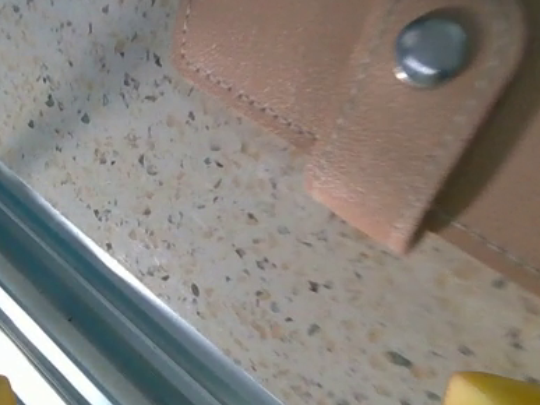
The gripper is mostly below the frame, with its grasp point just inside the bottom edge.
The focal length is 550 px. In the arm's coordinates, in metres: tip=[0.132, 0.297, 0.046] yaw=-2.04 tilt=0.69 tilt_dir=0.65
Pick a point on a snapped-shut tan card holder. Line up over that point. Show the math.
Snapped-shut tan card holder: pixel (436, 151)
Going straight down, the gripper lands at: (324, 330)
Offset right in the picture ~ 0.028 m
Offset up in the picture ~ 0.042 m
Picture right, in the arm's axes = (cos(yaw), sin(yaw)) = (cos(-2.04), sin(-2.04)) = (-0.452, -0.892)
Picture up, in the arm's axes = (-sin(yaw), cos(yaw)) = (0.892, -0.452)
Move = offset right * picture right + offset up * picture up = 0.028 * (-0.452, -0.892) + 0.042 * (0.892, -0.452) = (0.025, -0.044) m
Goal = tip + move = (0.132, 0.297) + (0.025, -0.044) = (0.157, 0.253) m
Length of the move = sqrt(0.025**2 + (-0.044)**2) = 0.051 m
Lined up before the move (within 0.02 m)? 0.051 >= 0.02, so no
